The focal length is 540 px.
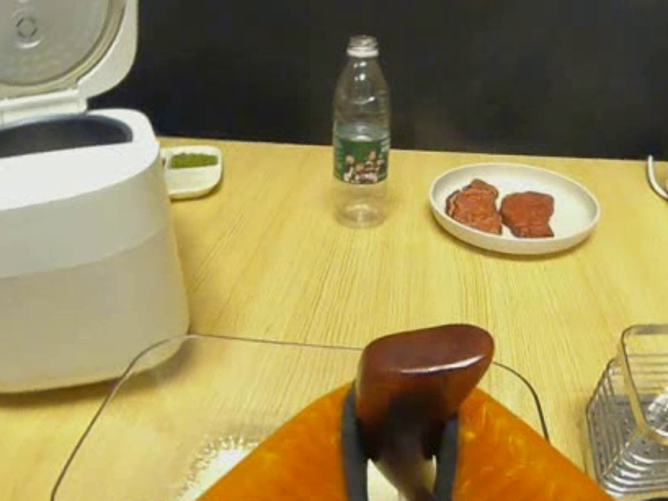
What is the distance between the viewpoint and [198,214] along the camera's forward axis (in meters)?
0.609

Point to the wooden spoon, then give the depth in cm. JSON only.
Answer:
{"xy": [417, 381], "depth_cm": 10.8}

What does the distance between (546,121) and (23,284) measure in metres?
0.728

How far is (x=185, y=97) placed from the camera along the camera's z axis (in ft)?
2.750

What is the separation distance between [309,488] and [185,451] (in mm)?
228

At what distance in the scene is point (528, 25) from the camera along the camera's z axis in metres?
0.645

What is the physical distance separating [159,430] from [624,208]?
57.2 cm

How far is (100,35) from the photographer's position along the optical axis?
1.422 ft

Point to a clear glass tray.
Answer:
(128,421)

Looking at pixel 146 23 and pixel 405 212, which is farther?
pixel 146 23

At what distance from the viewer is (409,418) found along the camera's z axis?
11.5 cm

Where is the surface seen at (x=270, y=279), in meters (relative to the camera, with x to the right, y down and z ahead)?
(-0.061, 0.033, 0.494)

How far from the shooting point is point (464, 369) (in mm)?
108

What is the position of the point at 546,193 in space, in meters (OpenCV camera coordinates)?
(0.257, -0.073, 0.590)

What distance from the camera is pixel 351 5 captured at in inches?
26.95

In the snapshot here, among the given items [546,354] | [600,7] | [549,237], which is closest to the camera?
[546,354]

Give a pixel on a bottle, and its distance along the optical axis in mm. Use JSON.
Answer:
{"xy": [361, 136], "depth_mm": 517}

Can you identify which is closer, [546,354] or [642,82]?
[546,354]

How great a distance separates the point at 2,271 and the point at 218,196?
1.335ft

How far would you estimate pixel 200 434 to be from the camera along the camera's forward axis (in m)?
0.300

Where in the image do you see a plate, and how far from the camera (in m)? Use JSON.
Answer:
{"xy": [578, 212], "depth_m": 0.546}
